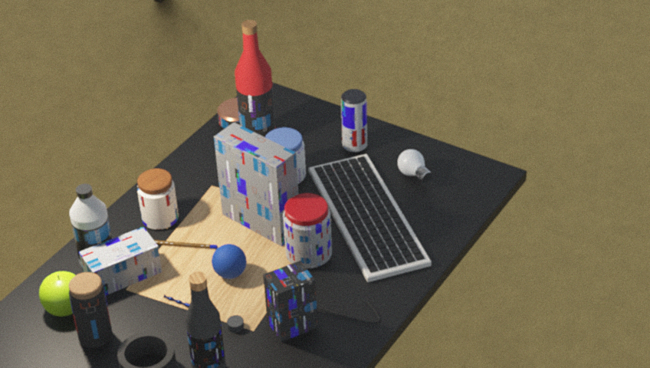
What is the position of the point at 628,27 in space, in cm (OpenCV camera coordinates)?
(102.8, -53.1, 450.5)

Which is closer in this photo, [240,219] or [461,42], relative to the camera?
[240,219]

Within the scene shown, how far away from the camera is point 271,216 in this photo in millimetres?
2575

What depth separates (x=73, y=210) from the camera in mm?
2503

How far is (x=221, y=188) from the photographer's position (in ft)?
8.655

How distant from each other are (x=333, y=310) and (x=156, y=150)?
171.3 cm

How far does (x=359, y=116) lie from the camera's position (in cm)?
276.9

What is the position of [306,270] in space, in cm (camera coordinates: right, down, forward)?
(-3.4, 15.4, 237.7)

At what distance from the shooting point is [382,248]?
2572 mm

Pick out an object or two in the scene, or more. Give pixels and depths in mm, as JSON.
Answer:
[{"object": "ball", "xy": [228, 261], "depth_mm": 2497}, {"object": "cap", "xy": [235, 323], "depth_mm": 2427}]

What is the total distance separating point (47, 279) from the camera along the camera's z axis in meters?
2.451

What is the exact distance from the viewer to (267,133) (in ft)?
9.247

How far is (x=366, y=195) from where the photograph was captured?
269.5cm

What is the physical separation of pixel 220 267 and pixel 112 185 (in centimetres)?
150.8

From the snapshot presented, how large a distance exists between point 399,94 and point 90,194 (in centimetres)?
191.1

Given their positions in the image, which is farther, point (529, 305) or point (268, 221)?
point (529, 305)

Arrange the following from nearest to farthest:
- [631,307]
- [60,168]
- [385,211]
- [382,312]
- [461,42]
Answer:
[382,312] → [385,211] → [631,307] → [60,168] → [461,42]

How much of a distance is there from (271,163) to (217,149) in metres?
0.143
